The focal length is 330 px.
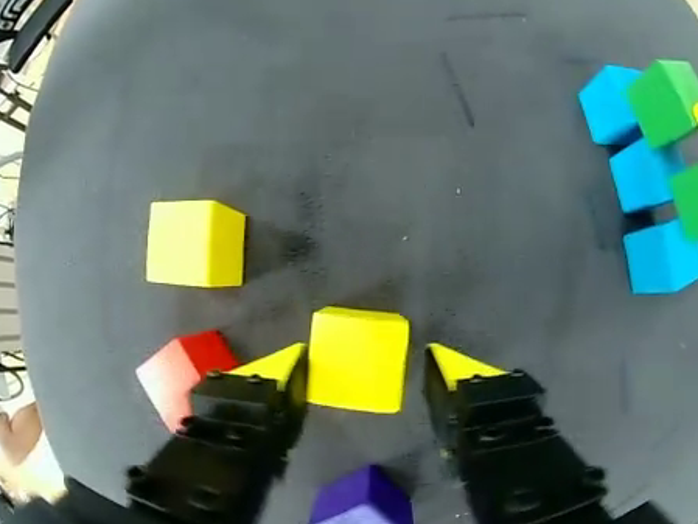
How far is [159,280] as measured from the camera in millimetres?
105

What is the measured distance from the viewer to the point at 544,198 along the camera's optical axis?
0.395 feet

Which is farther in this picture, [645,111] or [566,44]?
[566,44]

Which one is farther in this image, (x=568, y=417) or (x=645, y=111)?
(x=568, y=417)

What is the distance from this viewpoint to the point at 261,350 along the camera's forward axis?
0.13 meters

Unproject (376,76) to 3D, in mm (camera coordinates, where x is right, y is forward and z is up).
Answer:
(11, 132, 84)

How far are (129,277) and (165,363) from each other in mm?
64

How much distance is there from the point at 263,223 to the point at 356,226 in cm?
3.9

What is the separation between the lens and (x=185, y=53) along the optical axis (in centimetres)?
14.7

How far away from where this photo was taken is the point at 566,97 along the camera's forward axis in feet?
0.40

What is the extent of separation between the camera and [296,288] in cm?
13.0

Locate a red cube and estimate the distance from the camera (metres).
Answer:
(181, 373), 0.101 metres

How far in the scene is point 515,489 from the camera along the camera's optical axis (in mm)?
49

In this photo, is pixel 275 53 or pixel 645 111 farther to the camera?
pixel 275 53

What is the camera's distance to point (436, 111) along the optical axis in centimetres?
12.8

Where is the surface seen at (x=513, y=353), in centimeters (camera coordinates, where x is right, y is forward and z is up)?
(6.6, 11.8, -3.9)

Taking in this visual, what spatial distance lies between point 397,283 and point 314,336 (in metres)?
0.04

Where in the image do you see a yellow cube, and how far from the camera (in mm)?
(356, 361), 95 mm

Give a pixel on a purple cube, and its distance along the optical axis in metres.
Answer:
[362, 512], 0.091 metres

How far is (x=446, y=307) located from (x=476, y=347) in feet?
0.07
